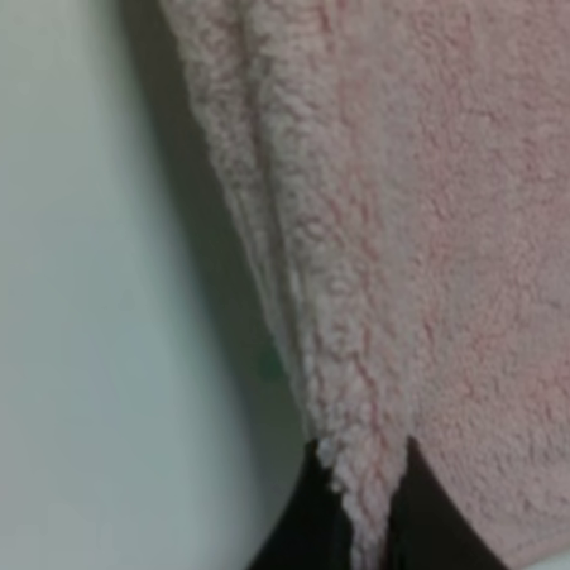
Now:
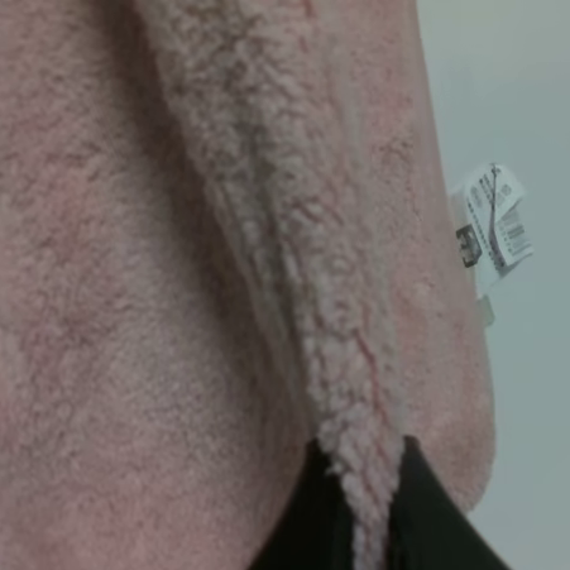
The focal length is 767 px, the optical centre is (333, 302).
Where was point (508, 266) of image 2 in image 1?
out of view
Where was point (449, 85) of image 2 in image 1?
out of view
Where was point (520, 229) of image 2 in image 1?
out of view
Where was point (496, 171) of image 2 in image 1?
out of view
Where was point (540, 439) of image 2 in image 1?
out of view
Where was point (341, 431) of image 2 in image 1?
moved
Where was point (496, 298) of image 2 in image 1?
out of view
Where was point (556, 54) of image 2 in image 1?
out of view
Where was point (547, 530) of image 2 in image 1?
out of view
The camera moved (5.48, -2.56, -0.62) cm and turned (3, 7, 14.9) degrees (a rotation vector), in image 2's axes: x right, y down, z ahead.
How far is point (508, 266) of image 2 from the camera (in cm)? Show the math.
In image 1: out of view, so can't triangulate
Depth ≈ 21.9 cm
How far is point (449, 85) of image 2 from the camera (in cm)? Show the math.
In image 1: out of view, so can't triangulate
Depth ≈ 21.4 cm
